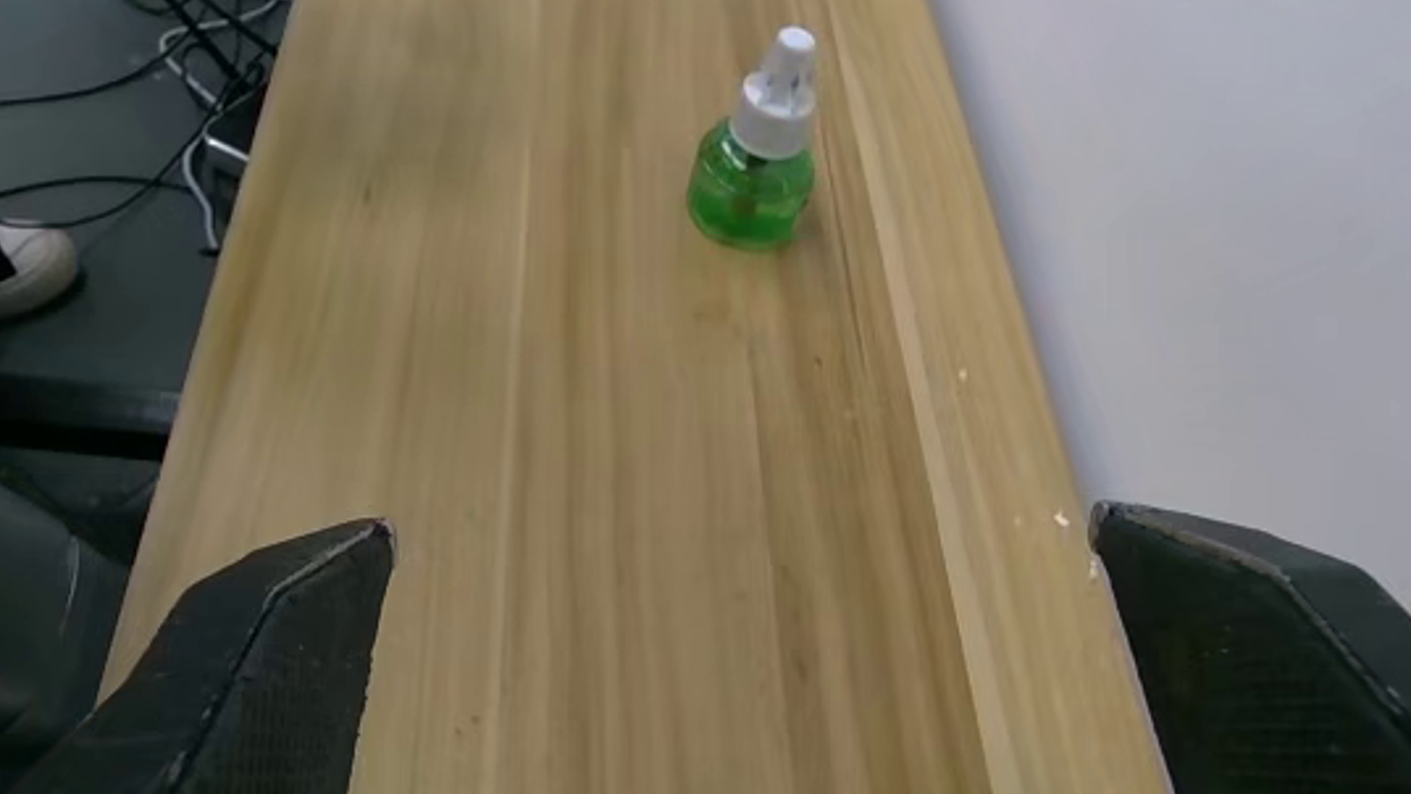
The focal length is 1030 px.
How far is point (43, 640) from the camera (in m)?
0.406
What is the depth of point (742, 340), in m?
0.374
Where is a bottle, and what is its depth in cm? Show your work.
Position in the image: (752, 177)
Edge pixels: (737, 247), (788, 26)
Size in pixels = sqrt((788 - 737)^2 + (247 - 26)^2) = 227 px
Physical size ≈ 8.3 cm
Distance = focal length * physical size / size in pixels = 1030 * 8.3 / 227 = 37.7 cm
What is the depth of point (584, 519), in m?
0.321
